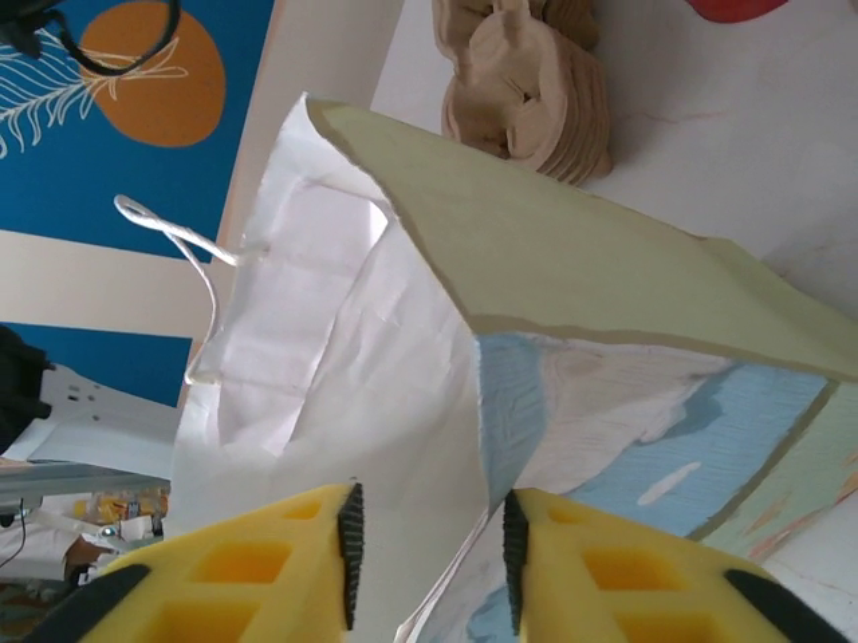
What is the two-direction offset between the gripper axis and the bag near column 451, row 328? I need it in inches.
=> 0.3 right; 1.6 down
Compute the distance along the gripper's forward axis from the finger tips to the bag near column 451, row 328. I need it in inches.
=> 5.9
